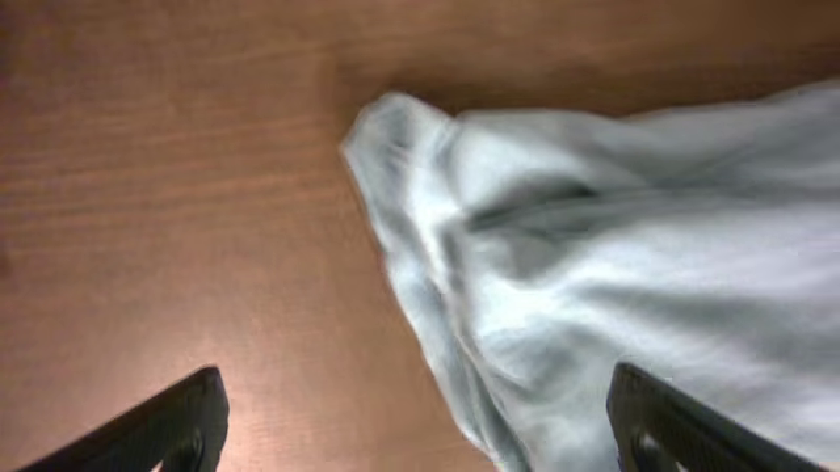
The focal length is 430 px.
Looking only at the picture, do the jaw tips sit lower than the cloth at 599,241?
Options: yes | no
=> yes
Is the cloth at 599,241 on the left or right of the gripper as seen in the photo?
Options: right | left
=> right
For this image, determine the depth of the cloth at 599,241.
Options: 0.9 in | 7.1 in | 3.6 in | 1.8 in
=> 7.1 in
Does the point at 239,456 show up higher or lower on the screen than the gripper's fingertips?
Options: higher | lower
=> lower
